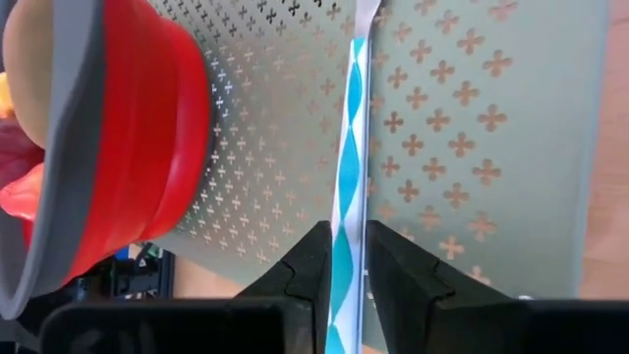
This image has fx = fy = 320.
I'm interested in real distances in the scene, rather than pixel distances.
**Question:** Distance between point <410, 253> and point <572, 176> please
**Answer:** 2 inches or so.

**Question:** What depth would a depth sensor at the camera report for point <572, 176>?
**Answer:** Approximately 3 inches.

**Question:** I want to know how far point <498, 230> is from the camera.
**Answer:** Roughly 4 inches from the viewpoint.

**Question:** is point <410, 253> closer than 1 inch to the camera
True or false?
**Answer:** False

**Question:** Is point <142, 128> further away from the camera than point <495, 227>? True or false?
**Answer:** True

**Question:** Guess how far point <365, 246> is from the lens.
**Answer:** Looks like 4 inches.

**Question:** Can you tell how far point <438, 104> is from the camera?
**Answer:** 4 inches or so.

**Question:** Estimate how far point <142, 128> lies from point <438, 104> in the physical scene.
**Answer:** It comes to 5 inches.

